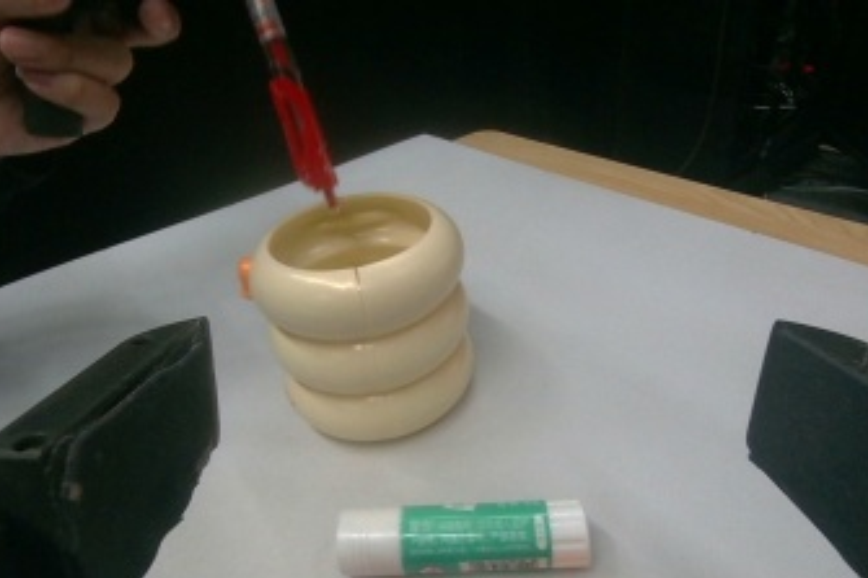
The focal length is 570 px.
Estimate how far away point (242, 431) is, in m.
0.305
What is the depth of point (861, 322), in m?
0.314
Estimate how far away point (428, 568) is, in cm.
21.4
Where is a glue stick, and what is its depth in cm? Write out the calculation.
Position in the image: (462, 537)
Edges: (338, 545), (589, 532)
Apparent span = √((589 - 338)² + (545 - 532)²) = 251 px
Real span ≈ 9.5 cm
Depth = focal length · real span / apparent span = 570 · 9.5 / 251 = 21.6 cm
